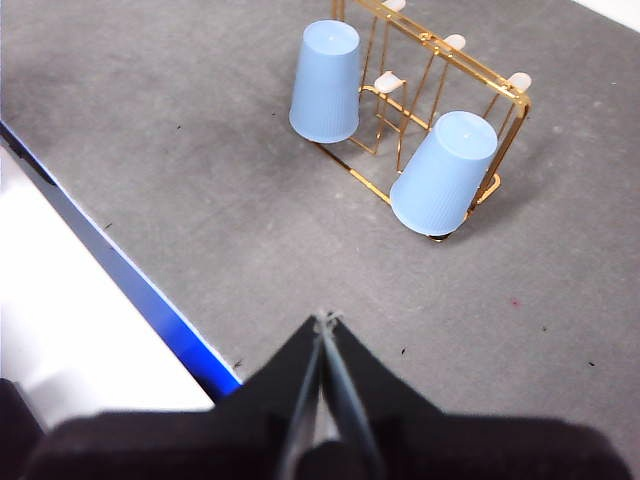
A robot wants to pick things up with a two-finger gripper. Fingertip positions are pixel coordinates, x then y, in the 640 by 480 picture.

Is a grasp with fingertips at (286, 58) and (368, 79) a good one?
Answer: Yes

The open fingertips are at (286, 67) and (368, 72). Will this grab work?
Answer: Yes

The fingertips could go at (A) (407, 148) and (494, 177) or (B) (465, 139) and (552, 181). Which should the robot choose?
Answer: A

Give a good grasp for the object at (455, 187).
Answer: [[406, 148], [494, 182]]

